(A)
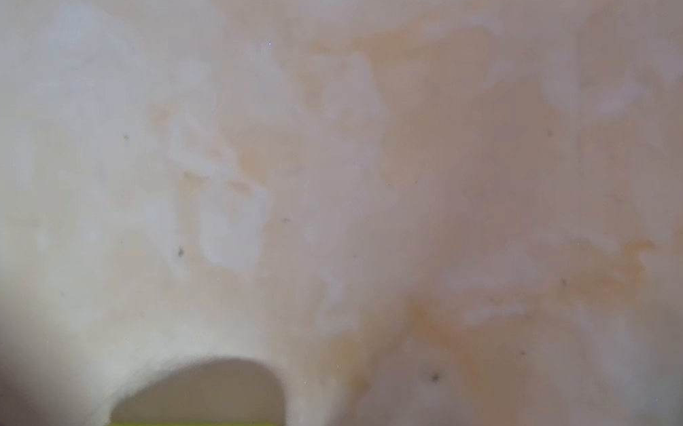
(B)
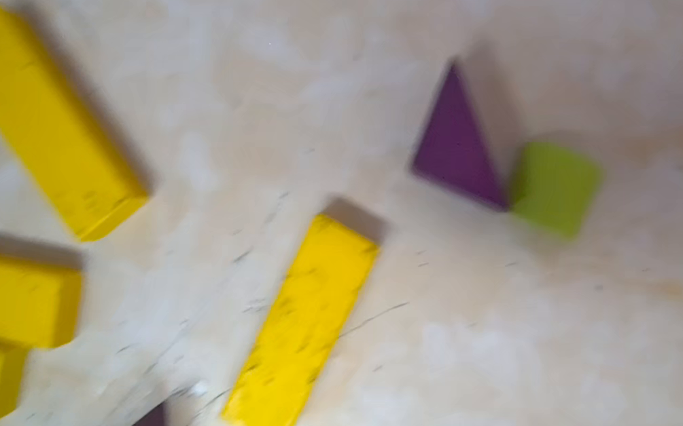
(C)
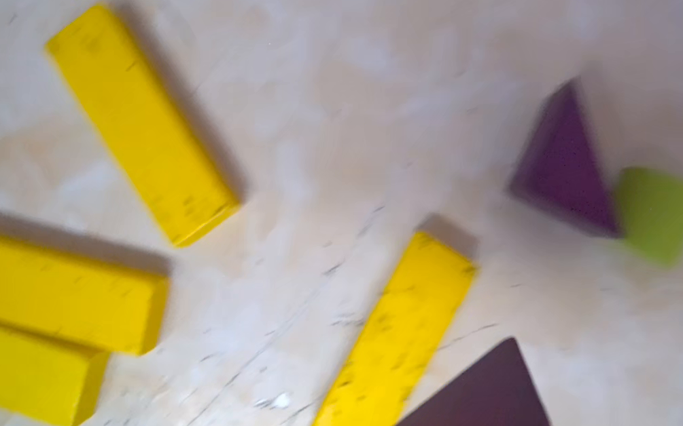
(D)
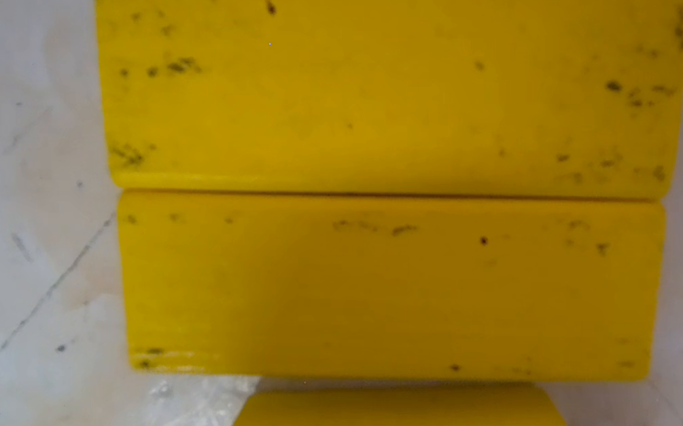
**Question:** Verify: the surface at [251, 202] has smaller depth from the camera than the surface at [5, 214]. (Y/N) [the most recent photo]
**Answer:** Y

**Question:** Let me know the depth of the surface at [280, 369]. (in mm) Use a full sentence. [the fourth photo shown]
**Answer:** From the lens, the surface at [280, 369] is about 79 mm away.

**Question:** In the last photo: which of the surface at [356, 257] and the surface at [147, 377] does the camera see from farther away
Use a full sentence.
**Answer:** Of the surface at [356, 257] and the surface at [147, 377], the one with the larger depth is the surface at [147, 377].

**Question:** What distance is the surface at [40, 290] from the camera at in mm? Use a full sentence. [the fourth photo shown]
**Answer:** Looking through the camera, the surface at [40, 290] is about 99 mm away.

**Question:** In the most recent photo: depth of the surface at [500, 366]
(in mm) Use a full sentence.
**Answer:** The estimated depth of the surface at [500, 366] from the camera is 76 mm.

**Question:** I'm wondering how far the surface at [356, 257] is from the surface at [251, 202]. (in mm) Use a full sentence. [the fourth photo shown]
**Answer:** The estimated distance from the surface at [356, 257] to the surface at [251, 202] is 19 mm.

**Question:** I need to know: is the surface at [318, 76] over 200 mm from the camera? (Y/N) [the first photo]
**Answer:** N

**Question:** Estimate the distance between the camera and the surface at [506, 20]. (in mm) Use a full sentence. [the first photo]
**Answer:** The surface at [506, 20] is at a depth of 80 mm.

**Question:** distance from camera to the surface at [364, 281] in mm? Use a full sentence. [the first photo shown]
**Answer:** From where the picture was taken, the surface at [364, 281] is about 88 mm away.

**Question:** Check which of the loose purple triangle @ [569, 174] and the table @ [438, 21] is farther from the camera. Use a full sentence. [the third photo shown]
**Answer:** From the camera's viewpoint, the farther of the loose purple triangle @ [569, 174] and the table @ [438, 21] is the table.

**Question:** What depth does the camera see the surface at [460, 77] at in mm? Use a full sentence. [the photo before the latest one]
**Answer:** The estimated depth of the surface at [460, 77] from the camera is 194 mm.

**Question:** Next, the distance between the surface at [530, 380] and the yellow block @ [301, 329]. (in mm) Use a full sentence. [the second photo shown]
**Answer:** The vector from the surface at [530, 380] to the yellow block @ [301, 329] has a length of 104 mm.

